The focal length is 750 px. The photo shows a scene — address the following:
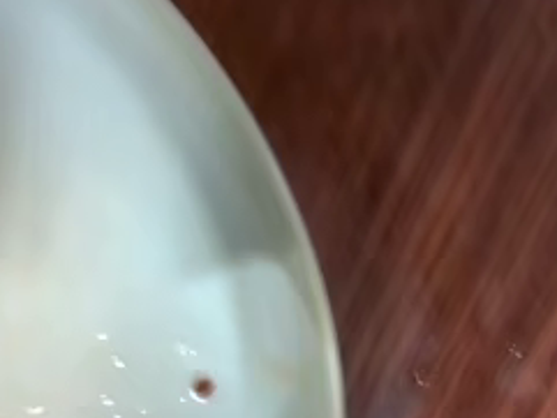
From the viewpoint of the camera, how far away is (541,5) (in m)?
0.11

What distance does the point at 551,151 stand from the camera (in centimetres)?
11.1

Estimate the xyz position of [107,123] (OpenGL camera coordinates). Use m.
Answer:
(-0.027, 0.013, -0.120)

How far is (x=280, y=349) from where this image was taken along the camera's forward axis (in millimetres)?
123

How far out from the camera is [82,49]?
0.12 meters

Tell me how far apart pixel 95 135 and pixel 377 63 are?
46mm

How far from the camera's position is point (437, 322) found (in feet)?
0.39

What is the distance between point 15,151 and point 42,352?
3.5 cm

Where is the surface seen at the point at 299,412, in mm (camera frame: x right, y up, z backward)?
(4, -34, -125)

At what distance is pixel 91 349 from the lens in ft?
0.42

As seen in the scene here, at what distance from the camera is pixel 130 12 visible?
11.4 cm

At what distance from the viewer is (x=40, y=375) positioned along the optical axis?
0.433 ft

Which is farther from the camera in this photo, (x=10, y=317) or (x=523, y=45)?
(x=10, y=317)

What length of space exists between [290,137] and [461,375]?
0.157 feet

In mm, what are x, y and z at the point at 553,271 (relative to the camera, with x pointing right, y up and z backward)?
(43, -10, -115)

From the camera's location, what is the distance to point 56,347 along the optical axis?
0.13 metres

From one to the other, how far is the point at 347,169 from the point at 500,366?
0.134 ft

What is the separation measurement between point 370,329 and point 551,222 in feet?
0.11

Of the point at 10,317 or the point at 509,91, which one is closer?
the point at 509,91
